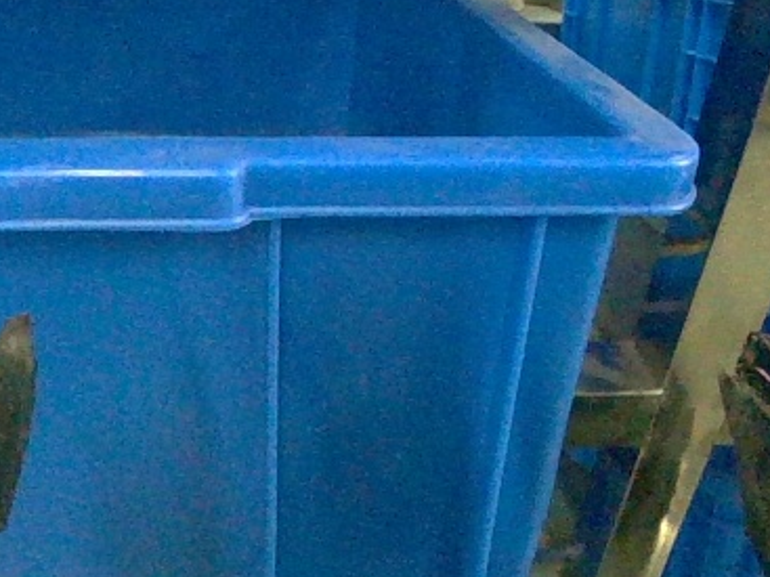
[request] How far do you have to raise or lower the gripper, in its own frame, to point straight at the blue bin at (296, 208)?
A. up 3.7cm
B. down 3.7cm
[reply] B
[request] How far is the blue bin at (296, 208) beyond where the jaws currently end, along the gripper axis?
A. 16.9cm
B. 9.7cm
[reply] B
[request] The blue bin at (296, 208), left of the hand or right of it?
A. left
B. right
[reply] A
